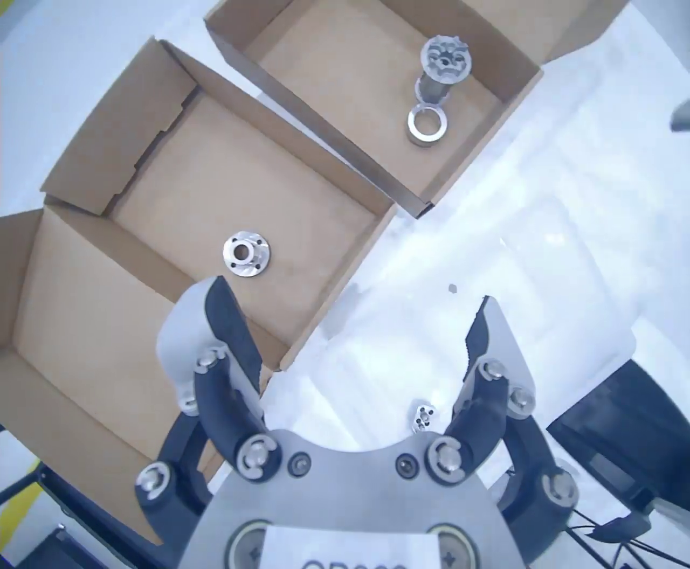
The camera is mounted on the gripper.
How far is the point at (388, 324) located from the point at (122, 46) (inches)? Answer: 21.3 inches
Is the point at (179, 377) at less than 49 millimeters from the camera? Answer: No
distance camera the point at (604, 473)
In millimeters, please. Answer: 616 millimeters
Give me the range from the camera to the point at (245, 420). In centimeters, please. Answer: 7.0 centimeters
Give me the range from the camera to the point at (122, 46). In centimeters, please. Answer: 32.8 centimeters
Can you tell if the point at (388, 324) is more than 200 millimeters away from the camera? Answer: Yes
